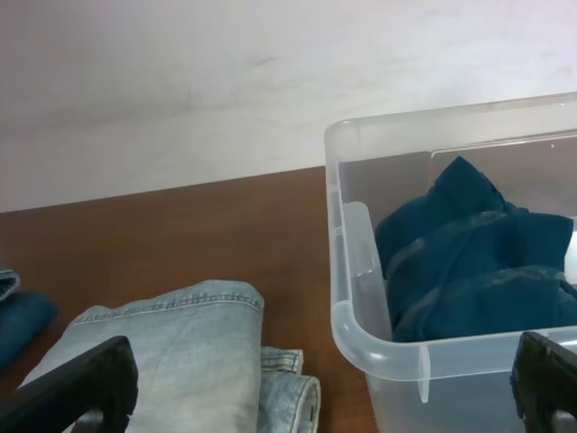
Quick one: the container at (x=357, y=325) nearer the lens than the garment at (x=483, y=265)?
Yep

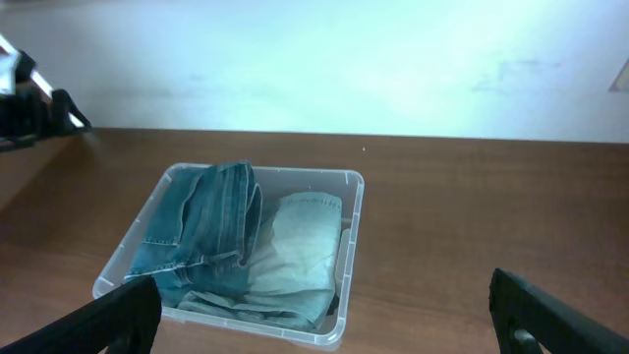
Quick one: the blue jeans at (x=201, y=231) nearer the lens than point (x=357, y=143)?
Yep

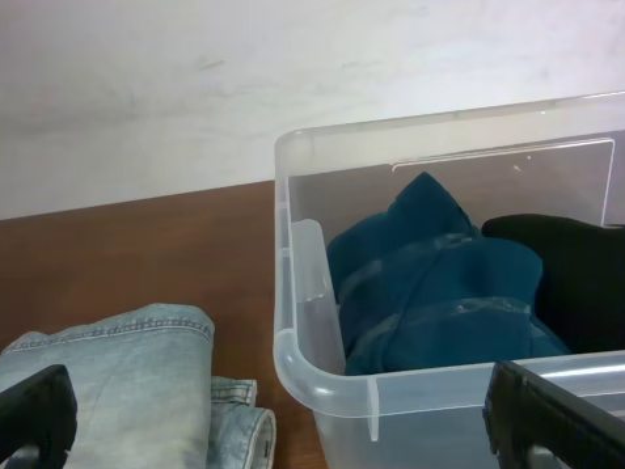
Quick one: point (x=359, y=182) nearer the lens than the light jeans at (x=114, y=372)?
Nope

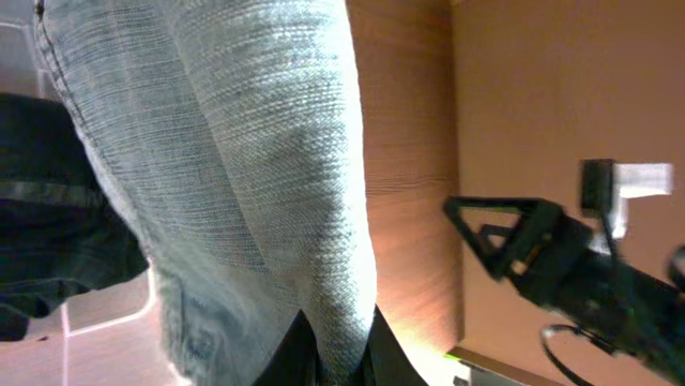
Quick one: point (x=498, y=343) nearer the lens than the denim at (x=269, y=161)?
Nope

